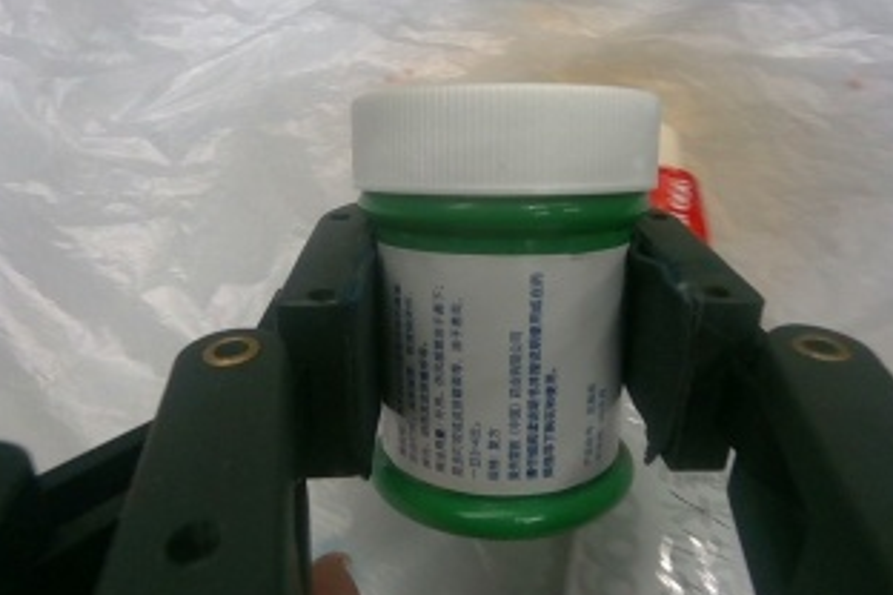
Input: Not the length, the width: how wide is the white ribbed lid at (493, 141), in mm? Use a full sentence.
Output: To grasp the white ribbed lid at (493, 141), the gripper must open about 14 mm.
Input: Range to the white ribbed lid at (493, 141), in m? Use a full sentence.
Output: The white ribbed lid at (493, 141) has a depth from the camera of 0.081 m.
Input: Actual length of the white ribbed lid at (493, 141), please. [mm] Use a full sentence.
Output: Lengthwise, the white ribbed lid at (493, 141) comes in at around 45 mm.
